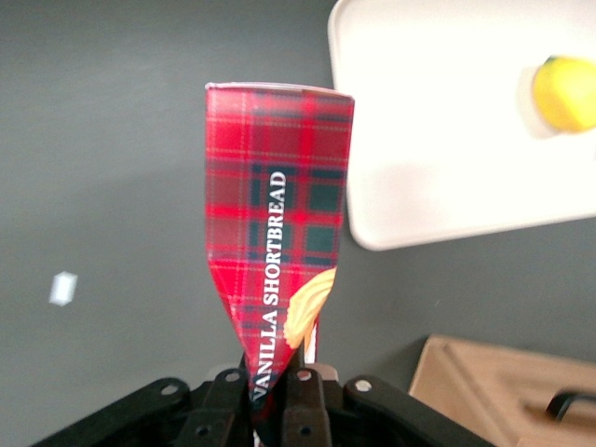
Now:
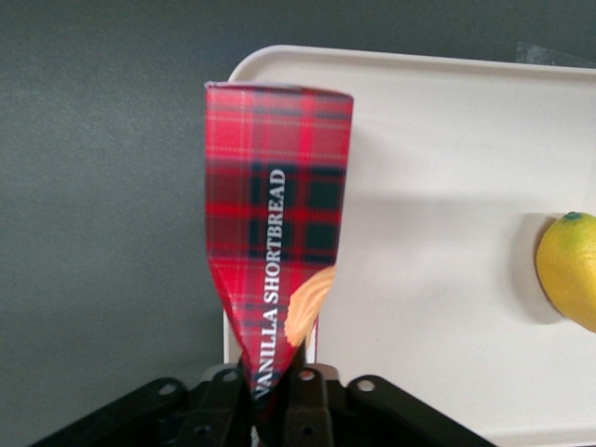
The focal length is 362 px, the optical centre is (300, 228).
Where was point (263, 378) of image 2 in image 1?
moved
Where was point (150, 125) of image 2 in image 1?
[287, 51]
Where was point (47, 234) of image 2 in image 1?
hidden
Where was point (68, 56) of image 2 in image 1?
[240, 19]
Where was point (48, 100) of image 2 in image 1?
[233, 47]
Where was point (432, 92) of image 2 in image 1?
out of view
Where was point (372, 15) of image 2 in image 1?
out of view
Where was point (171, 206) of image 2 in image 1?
hidden
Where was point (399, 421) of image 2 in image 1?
on the gripper
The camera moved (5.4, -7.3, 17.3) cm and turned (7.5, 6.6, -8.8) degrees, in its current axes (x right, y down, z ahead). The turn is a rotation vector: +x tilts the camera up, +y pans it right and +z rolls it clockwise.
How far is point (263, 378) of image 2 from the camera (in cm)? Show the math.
In image 1: it moved, so can't triangulate
Depth ≈ 12.2 cm
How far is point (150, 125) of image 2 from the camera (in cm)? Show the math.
In image 1: (287, 51)
Lens distortion: small
Without the rotation = (287, 51) rotated by (-7.5, -6.6, 8.8) degrees = (269, 102)
Shift in x = 269 - 150 = 119 px
Pixels from centre = 269 - 300 = -31 px
Depth = (focal length × move right - pixels from centre × move ahead) / shift = (362 × 5.4 - (-31) × 17.3) / 119 = (1954.8 - (-536.3)) / 119 = 2491.1 / 119 = 20.9 cm
